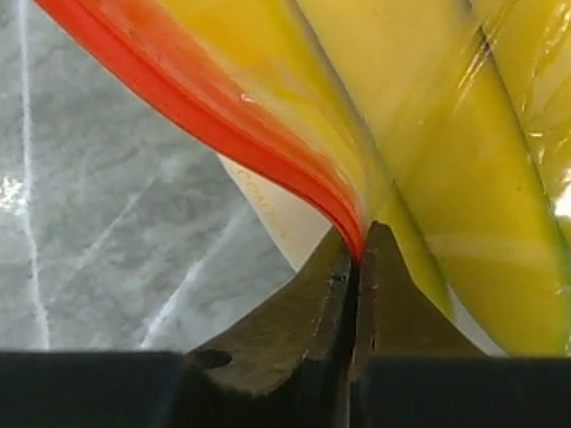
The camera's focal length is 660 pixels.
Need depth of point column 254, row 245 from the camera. 22.5 centimetres
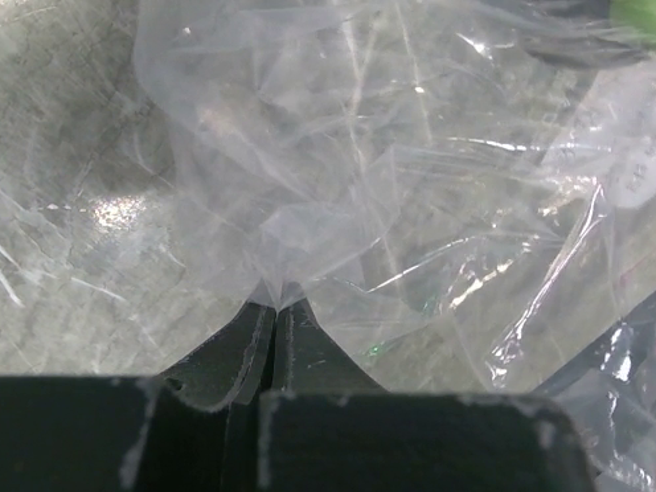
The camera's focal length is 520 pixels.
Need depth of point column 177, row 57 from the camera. 15.4 centimetres
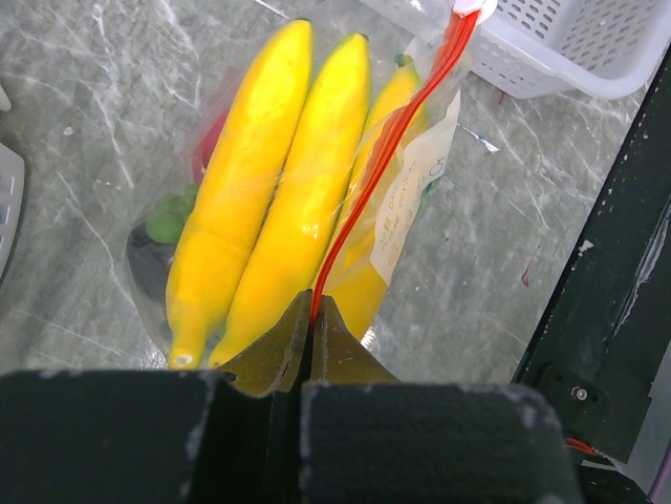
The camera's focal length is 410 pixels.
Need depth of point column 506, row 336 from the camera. 36.9 centimetres
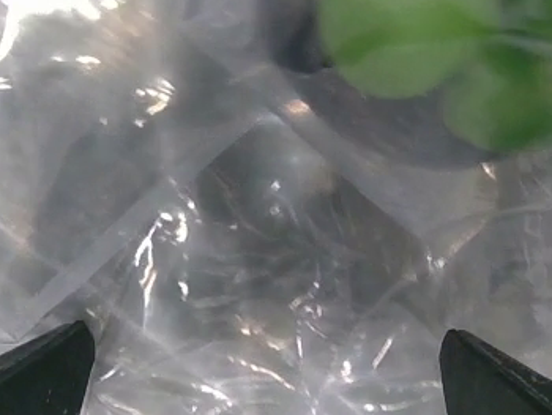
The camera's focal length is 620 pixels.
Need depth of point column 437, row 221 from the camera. 14.9 centimetres
